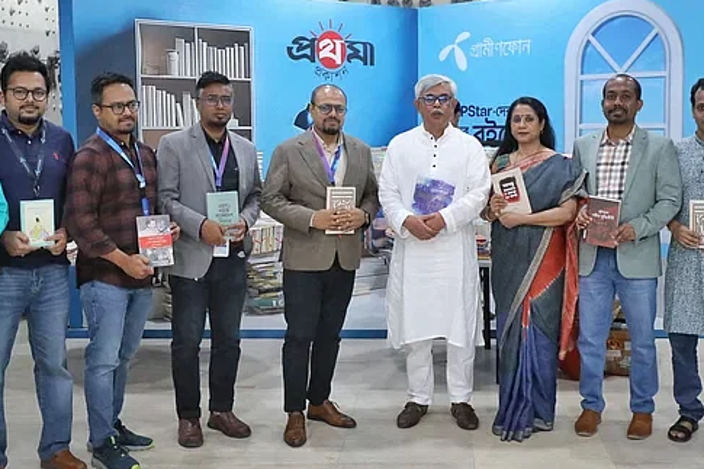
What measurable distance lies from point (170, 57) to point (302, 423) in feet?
9.61

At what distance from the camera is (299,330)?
153 inches

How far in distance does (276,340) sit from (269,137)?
58.6 inches

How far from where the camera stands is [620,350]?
4.92 m

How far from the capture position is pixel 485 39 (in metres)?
5.88

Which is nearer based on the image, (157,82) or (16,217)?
(16,217)

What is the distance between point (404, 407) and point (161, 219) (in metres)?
1.67

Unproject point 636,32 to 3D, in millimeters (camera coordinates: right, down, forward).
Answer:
(1927, -1367, 5214)

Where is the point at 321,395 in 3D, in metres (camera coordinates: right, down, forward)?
(-0.15, 0.82, 4.13)

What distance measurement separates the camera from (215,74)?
3.74 m

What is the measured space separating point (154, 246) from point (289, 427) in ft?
3.66

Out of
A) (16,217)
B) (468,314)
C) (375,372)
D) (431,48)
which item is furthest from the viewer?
(431,48)

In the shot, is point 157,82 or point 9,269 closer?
point 9,269

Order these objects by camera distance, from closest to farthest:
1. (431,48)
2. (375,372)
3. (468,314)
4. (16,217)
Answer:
1. (16,217)
2. (468,314)
3. (375,372)
4. (431,48)

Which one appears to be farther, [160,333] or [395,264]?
[160,333]

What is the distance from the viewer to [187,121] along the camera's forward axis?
5733 millimetres

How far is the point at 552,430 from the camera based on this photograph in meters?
3.96

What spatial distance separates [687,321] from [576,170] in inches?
34.1

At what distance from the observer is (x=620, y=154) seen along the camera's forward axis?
3696 mm

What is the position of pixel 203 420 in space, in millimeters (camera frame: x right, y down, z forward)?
(-768, 967, 4261)

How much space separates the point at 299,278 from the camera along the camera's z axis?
385 centimetres

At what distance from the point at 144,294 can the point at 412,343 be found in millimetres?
1289

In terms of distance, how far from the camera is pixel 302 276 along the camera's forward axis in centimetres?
384
